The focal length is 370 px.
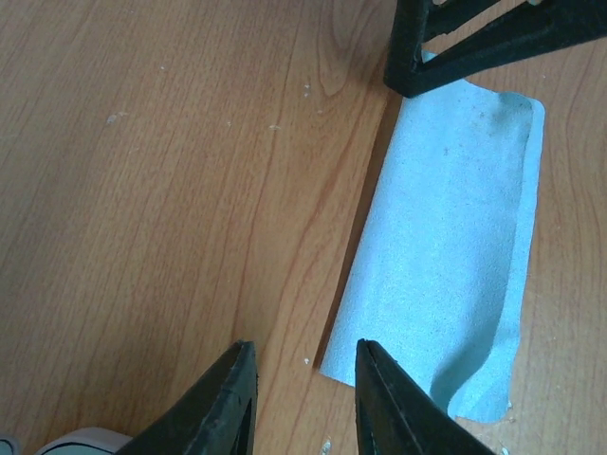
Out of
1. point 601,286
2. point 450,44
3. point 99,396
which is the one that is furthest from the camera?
point 450,44

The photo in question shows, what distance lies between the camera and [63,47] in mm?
158

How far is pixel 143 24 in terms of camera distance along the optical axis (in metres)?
0.17

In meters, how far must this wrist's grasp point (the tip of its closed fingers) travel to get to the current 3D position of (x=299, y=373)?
0.04

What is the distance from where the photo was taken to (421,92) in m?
0.15

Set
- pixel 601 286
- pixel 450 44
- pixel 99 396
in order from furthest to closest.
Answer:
pixel 450 44 → pixel 601 286 → pixel 99 396

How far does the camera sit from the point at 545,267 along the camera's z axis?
0.15 m

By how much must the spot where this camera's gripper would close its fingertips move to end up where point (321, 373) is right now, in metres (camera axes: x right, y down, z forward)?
(0.006, 0.017, 0.039)

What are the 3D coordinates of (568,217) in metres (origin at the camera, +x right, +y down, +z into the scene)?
(0.117, -0.005, 0.160)

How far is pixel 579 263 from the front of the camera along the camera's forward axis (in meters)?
0.15

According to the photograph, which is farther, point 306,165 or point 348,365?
point 306,165

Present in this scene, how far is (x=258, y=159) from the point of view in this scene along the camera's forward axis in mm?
153

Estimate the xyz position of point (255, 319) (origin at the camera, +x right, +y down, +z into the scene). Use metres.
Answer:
(-0.017, 0.034, 0.137)

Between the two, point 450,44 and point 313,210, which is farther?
point 450,44

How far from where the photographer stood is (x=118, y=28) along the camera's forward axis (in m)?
0.16

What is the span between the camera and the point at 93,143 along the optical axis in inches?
5.86

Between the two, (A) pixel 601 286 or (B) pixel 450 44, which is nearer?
(A) pixel 601 286

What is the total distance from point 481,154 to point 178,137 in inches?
5.12

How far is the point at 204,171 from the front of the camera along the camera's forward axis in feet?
0.49

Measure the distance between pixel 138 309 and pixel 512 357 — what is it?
0.14 meters

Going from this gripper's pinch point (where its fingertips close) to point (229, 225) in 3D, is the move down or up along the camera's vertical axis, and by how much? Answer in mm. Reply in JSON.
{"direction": "up", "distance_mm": 36}

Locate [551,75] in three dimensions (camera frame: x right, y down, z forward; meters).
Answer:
(0.122, -0.075, 0.178)

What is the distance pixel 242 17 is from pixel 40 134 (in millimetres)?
101

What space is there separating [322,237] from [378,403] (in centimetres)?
8.0

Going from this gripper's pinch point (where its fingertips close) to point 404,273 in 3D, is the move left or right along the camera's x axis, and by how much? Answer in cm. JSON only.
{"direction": "right", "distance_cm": 3.9}

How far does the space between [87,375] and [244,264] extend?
2.59 inches

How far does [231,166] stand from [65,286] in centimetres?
7.6
